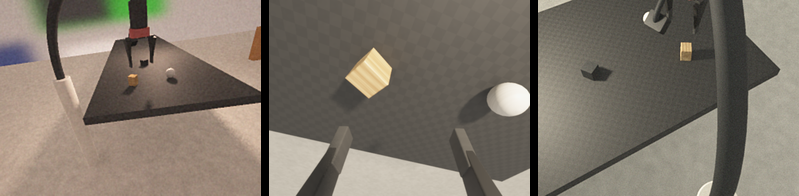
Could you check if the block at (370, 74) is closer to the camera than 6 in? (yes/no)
yes
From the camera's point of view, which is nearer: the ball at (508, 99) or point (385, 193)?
the ball at (508, 99)
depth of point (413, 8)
4.8 in
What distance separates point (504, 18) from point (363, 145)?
11.0 in
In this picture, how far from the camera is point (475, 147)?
9.8 in
